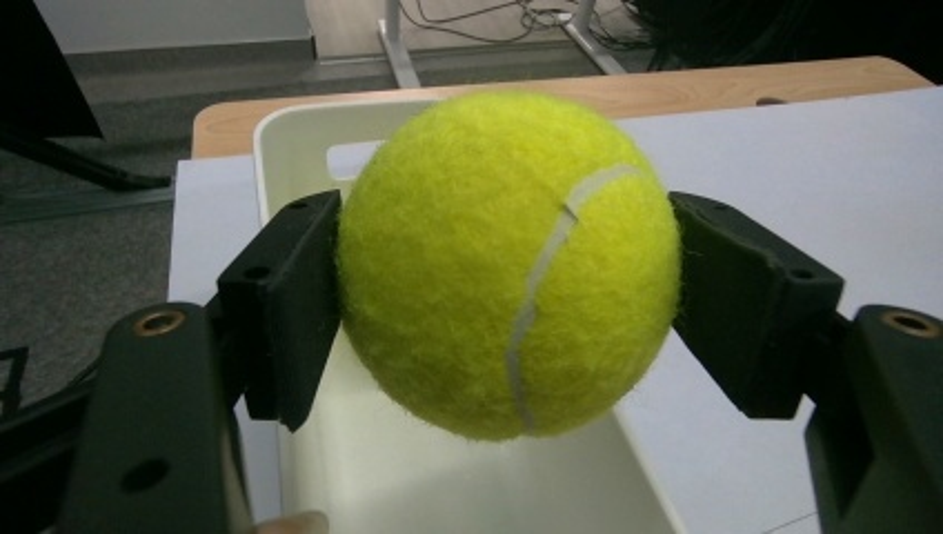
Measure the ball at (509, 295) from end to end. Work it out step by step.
Real size ~ 5.5 cm
Opposite edges: (509, 92), (509, 439)
Apparent size = 439 - 92 = 347 px
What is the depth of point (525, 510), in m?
0.201
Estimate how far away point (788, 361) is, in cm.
7.7
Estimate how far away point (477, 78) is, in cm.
174.2
